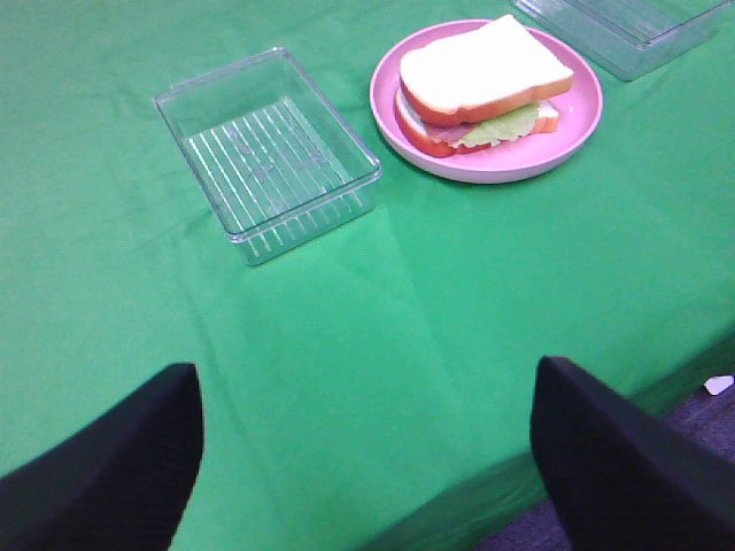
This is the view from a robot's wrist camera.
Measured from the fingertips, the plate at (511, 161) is 42.3 centimeters away.
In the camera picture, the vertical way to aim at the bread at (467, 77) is up.
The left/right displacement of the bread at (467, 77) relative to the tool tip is 9.6 centimeters to the right.
